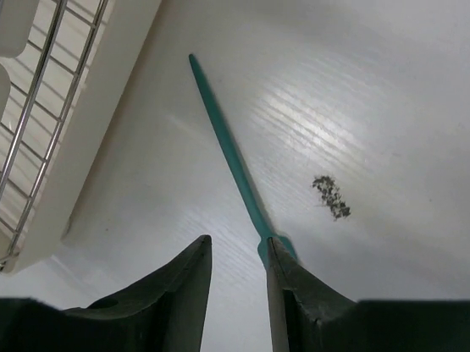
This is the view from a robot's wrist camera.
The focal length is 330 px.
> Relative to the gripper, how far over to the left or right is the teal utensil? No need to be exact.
right 1 cm
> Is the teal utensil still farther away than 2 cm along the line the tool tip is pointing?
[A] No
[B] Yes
B
